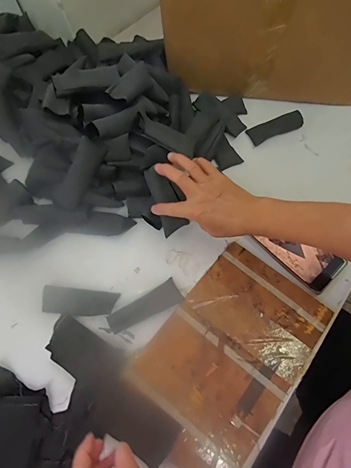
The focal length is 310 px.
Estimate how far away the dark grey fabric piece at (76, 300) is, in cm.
44.8
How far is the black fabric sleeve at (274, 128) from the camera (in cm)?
59.3
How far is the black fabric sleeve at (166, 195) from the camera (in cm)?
48.0
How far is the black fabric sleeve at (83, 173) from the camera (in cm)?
46.9
